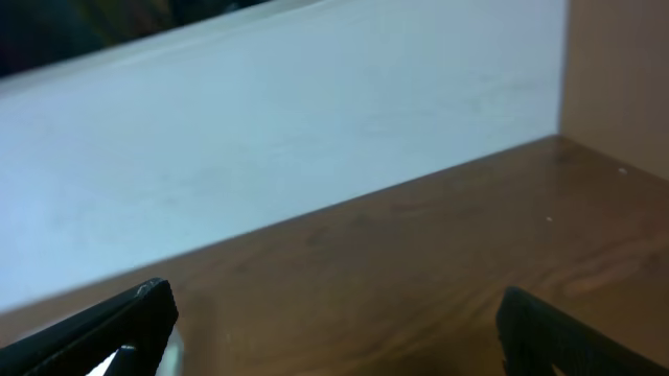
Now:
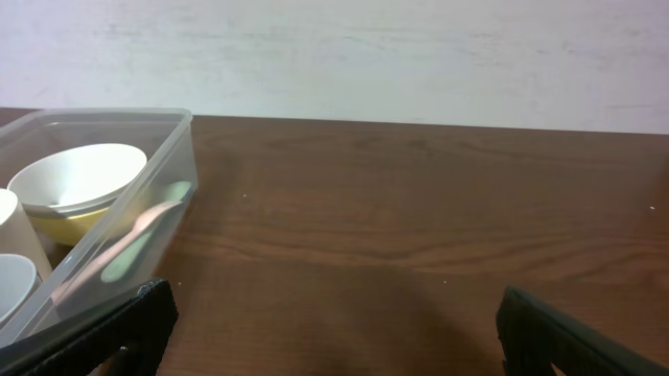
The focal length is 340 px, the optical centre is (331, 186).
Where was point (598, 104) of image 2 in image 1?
[485, 136]
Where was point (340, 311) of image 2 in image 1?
out of view
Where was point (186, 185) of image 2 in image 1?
[174, 353]
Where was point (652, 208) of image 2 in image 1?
[549, 218]
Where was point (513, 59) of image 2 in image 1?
[407, 128]
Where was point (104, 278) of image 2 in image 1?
out of view
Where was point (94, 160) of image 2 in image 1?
hidden
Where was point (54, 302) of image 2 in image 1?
out of view
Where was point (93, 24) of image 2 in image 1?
[35, 222]
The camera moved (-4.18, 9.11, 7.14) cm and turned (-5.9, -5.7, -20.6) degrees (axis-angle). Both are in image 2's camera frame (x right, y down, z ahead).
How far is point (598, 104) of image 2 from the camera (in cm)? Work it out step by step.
Match in image 1: (485, 136)
Lens distortion: small
With the camera's turn undone = (485, 136) rotated by (5.9, 5.7, 20.6) degrees = (544, 165)
Parallax in y = 165 − 104 = 61 px
Pixels from centre = 165 − 186 = -21 px
Depth = (focal length × move down − pixels from centre × move ahead) ÷ parallax = (340 × 9.11 − (-21) × 7.14) ÷ 61 = (3097.4 − (-149.94)) ÷ 61 = 3247.34 ÷ 61 = 53.2 cm
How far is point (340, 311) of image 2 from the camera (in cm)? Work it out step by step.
Match in image 1: out of view, so can't triangulate
Estimated depth ≈ 28.2 cm
